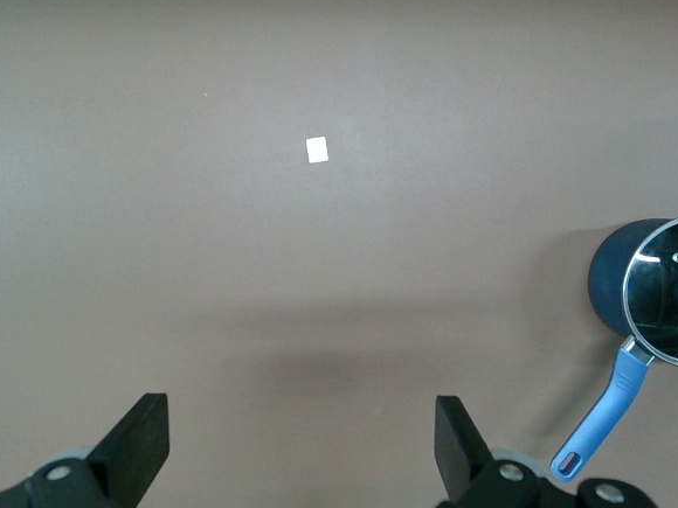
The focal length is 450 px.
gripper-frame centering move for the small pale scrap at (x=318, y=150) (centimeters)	left 0.8; up 13.1
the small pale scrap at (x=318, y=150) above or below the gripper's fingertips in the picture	above
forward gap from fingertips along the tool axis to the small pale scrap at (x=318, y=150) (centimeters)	42.6
